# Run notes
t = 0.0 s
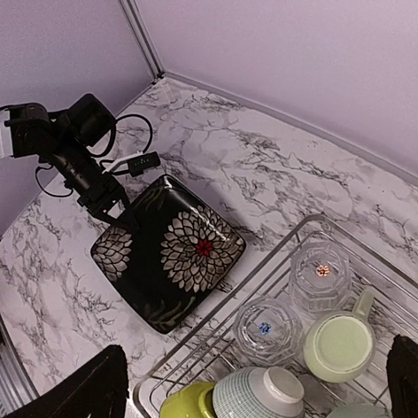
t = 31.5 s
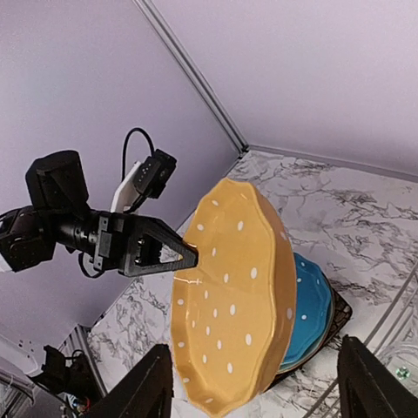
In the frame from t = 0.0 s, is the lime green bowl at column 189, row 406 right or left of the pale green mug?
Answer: left
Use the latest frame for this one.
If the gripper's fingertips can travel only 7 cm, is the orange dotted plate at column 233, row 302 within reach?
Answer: No
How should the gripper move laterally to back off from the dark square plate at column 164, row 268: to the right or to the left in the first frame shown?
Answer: right
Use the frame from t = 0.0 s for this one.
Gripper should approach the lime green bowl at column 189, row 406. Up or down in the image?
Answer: down
